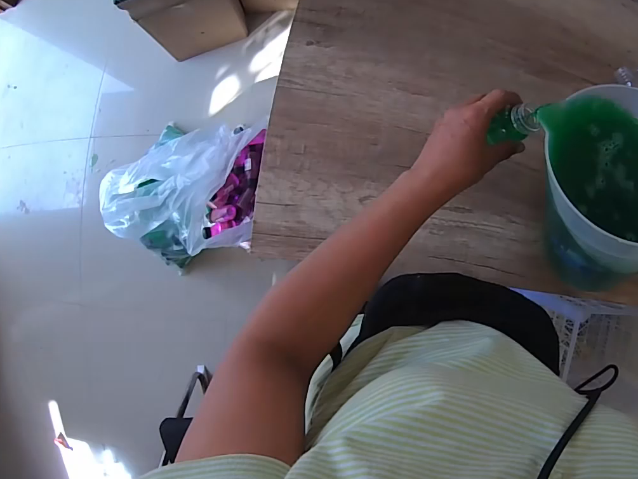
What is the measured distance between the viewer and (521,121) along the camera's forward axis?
13.38 inches

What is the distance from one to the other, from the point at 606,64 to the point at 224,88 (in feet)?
3.516

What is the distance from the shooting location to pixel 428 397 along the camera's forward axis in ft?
0.634

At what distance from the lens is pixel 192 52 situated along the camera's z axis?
1133 millimetres

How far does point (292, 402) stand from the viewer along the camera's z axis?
0.271 meters

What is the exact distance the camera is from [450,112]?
34.9 centimetres

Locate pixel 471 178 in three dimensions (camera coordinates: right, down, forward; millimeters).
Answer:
(139, -60, 344)

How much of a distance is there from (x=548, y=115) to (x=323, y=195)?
284 mm

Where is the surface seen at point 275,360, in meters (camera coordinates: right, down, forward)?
(-0.032, 0.083, 0.267)

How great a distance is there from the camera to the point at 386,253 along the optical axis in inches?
12.87

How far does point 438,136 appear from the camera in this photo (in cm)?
34.6

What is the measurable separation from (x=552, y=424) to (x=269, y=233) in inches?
15.67

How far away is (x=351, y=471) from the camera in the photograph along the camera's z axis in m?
0.159

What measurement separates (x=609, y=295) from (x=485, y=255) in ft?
0.774

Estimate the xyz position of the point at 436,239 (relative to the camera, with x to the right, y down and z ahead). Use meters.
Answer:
(0.154, -0.002, 0.499)

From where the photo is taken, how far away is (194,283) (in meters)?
1.259
